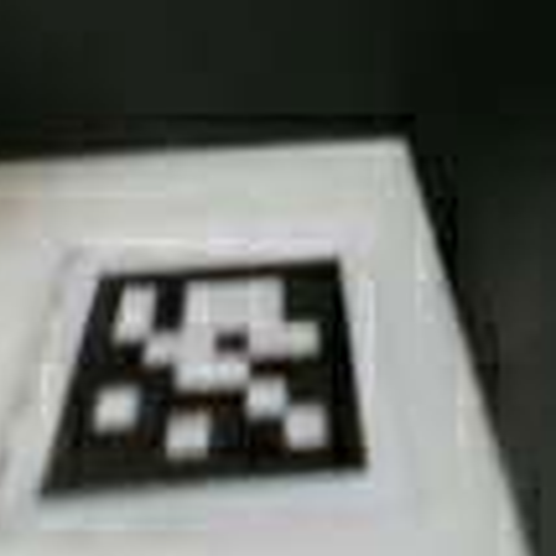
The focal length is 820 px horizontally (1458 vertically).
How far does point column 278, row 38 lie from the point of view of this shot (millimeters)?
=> 83
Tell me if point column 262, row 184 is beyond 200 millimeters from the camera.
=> No
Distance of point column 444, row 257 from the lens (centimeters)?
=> 8.8
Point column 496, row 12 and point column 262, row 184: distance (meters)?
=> 0.026
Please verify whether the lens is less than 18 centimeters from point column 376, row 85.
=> Yes
